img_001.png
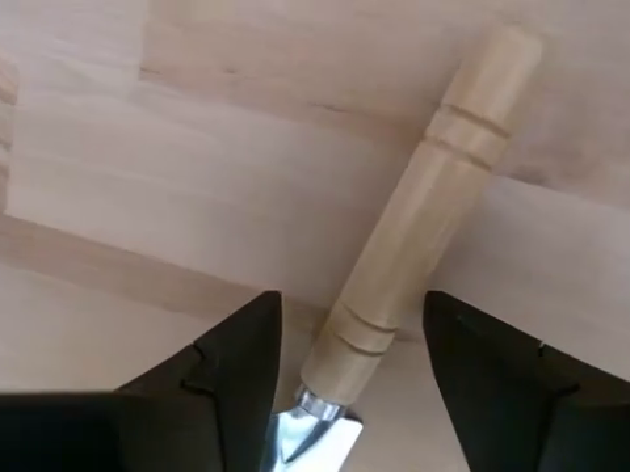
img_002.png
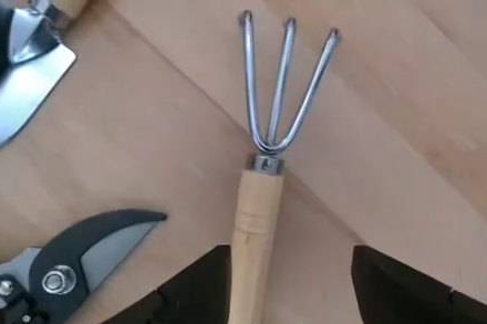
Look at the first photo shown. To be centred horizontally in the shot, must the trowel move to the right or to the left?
Left
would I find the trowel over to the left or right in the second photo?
Left
